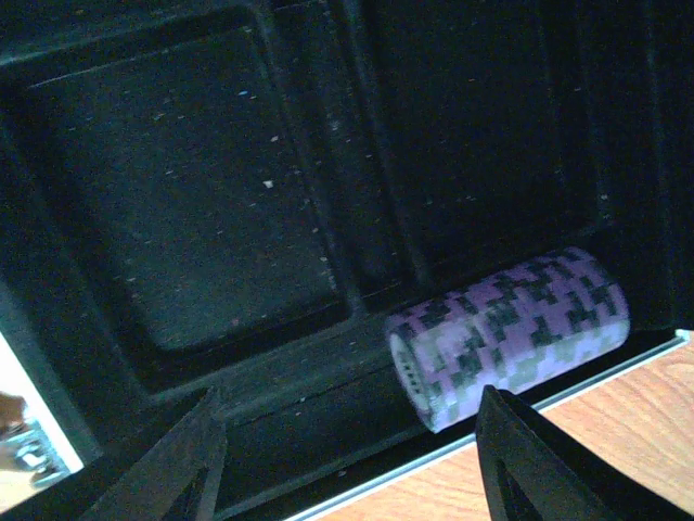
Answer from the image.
depth to the point at (62,344):
4 inches
camera distance the point at (418,429) minus the point at (89,295):
1 inch
measured distance the point at (193,110) to the point at (361,450):
5 inches
